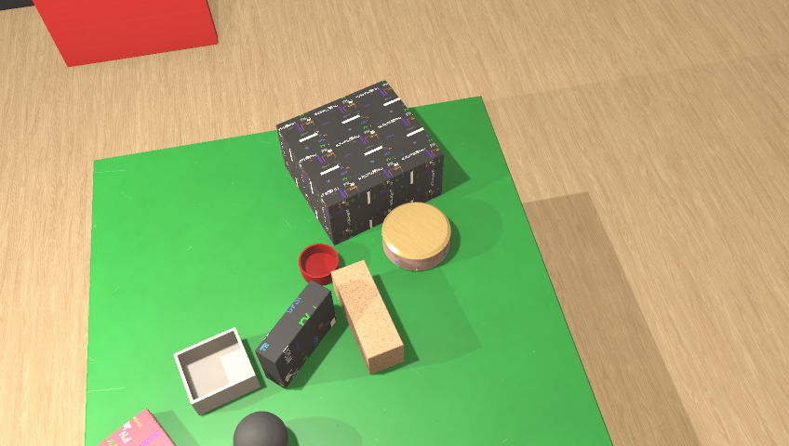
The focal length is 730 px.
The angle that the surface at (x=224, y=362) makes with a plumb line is 90 deg.
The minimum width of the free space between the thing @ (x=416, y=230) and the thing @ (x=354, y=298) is 0.04 metres.
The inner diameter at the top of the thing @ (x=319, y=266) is 0.04 metres.
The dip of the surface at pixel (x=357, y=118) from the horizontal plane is 0 deg.
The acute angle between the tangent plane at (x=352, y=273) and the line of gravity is 90 deg.
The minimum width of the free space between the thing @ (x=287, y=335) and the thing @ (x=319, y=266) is 0.03 metres.
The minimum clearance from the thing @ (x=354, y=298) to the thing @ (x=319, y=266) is 0.01 metres.
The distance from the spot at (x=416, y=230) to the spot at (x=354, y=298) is 0.12 metres.
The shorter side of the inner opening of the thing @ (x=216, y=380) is 0.06 metres.
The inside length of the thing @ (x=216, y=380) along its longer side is 0.07 metres.
